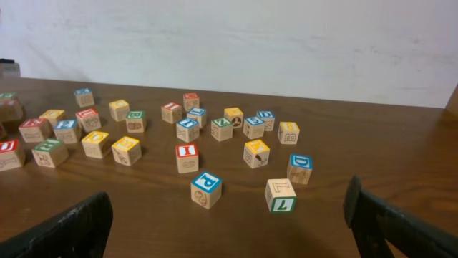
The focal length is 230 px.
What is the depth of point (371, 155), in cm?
41.6
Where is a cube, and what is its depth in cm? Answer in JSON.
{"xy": [207, 183], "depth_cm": 29.2}
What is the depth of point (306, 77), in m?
0.591
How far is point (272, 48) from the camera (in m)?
0.559
